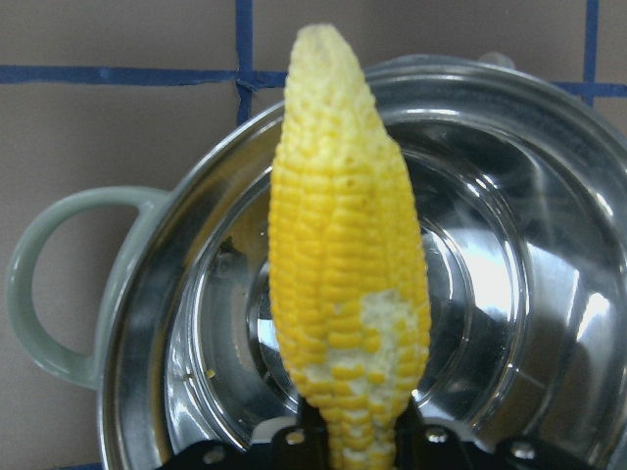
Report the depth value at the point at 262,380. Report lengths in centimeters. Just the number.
24.9
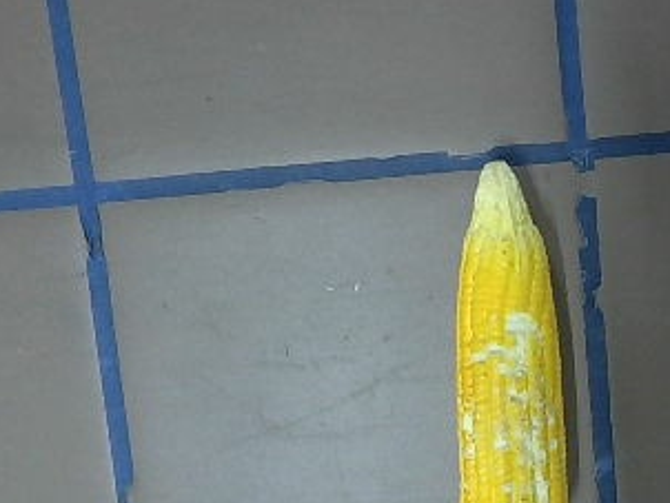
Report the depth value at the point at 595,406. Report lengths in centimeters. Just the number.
48.2
